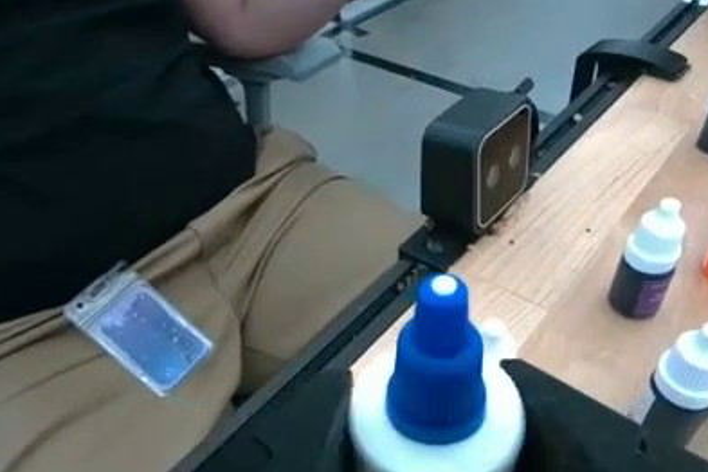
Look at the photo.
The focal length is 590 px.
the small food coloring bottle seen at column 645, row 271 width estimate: 0.017 m
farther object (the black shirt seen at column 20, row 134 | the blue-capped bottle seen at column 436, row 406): The black shirt
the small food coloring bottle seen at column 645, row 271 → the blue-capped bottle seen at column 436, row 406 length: 0.154 m
